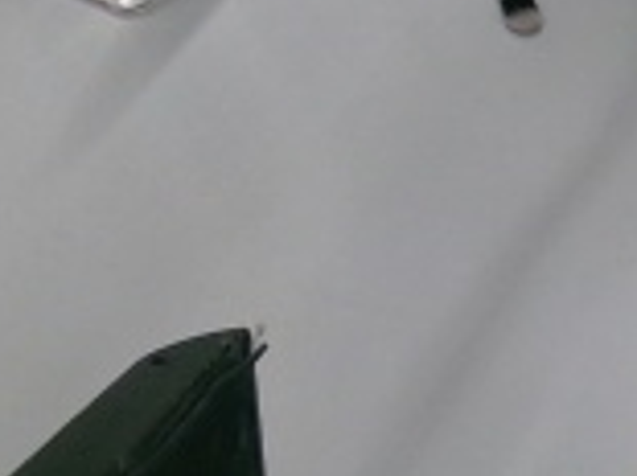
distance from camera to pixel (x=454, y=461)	20 cm
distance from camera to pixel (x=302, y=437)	21 cm
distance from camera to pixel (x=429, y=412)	21 cm
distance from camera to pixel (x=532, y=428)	20 cm
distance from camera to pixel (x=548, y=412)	20 cm
